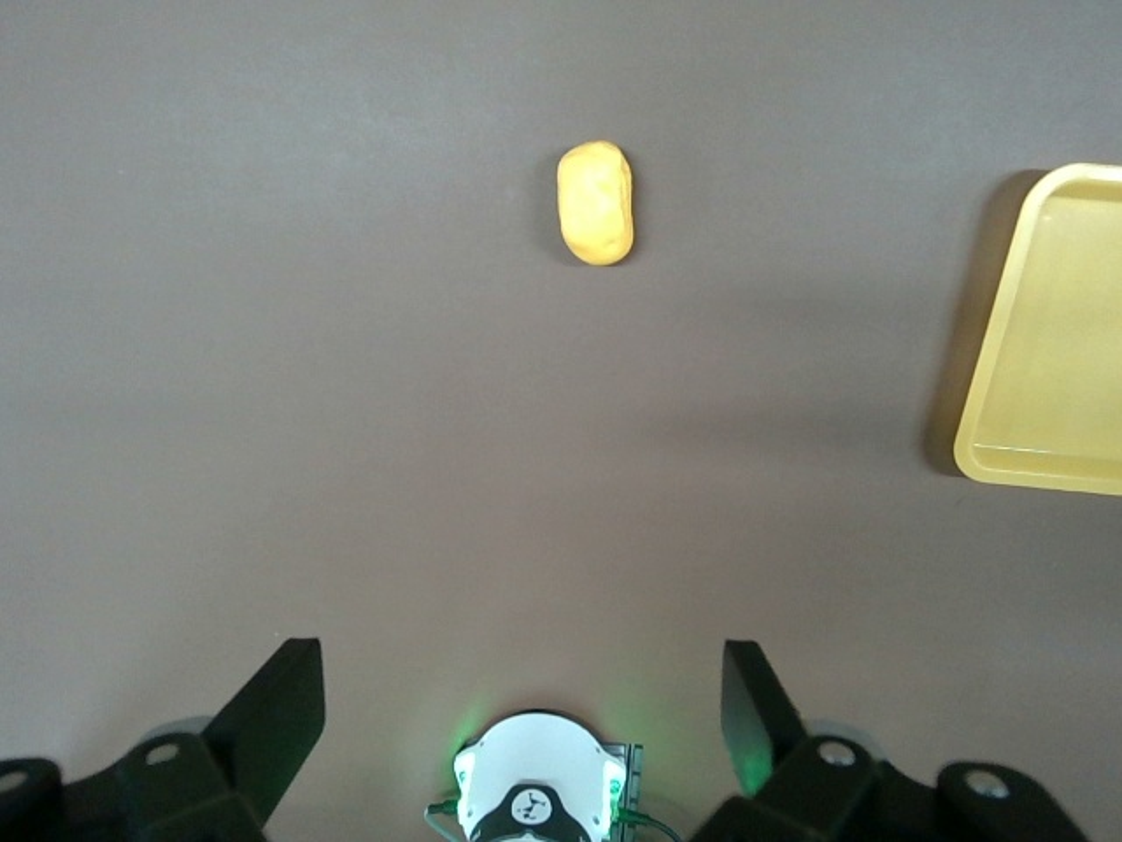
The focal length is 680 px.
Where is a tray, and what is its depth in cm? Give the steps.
Position in the image: (1042, 413)
Endpoints: (1038, 183), (1038, 486)
Size in the image = 486 - 183 = 303 px
Physical size ~ 24.7 cm
Depth = focal length * physical size / size in the image = 680 * 24.7 / 303 = 55.4 cm
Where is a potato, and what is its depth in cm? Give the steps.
Position in the image: (593, 174)
Endpoints: (592, 143), (598, 264)
Size in the image = sqrt((598 - 592)**2 + (264 - 143)**2) = 121 px
Physical size ~ 8.9 cm
Depth = focal length * physical size / size in the image = 680 * 8.9 / 121 = 50.0 cm
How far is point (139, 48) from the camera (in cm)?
53.3
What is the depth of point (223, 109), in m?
0.545
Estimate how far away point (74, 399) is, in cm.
63.4
